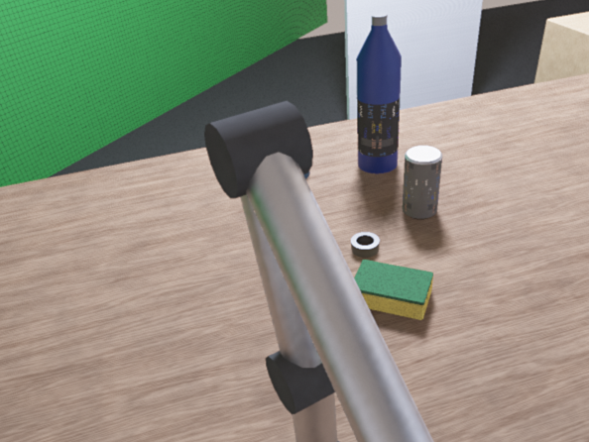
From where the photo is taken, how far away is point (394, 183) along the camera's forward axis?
1093 millimetres

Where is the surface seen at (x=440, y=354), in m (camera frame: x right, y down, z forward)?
(0.202, 0.184, 0.709)

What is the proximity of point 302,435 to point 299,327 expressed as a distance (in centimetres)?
13.9

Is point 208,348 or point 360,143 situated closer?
point 208,348

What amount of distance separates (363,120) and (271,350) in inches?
21.47

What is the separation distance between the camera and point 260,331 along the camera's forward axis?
0.776 meters

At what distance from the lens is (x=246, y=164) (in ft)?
1.177

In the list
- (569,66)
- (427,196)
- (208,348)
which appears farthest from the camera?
(569,66)

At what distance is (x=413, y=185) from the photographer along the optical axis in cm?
94.0

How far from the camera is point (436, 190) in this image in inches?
37.40

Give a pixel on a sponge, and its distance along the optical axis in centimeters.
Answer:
(395, 288), 77.4 centimeters

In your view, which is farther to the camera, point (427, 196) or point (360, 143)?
point (360, 143)

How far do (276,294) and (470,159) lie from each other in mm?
861

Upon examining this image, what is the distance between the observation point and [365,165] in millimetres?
1136

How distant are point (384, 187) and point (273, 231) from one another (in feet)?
2.495

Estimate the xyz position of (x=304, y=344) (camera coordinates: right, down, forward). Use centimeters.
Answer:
(0.9, 10.3, 43.2)

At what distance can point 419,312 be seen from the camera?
756mm

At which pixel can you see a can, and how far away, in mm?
(421, 181), 929 mm

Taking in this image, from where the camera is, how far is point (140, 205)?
1.107 metres

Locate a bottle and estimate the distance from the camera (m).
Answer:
(378, 98), 1.040 m
